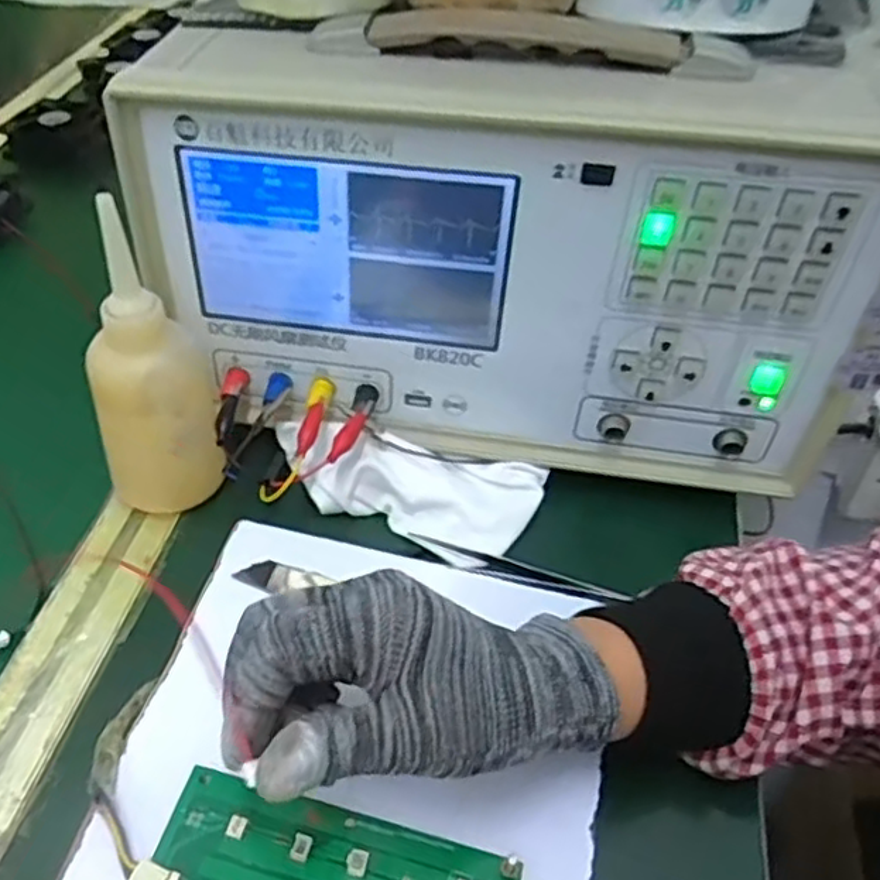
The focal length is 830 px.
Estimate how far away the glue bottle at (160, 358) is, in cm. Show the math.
Edge pixels: (107, 193), (182, 513)
Actual size ≈ 16.6 cm
Size in the image = sqrt((182 - 107)^2 + (513 - 193)^2) = 329 px
Distance from the camera = focal length * actual size / size in the image = 830 * 16.6 / 329 = 41.9 cm
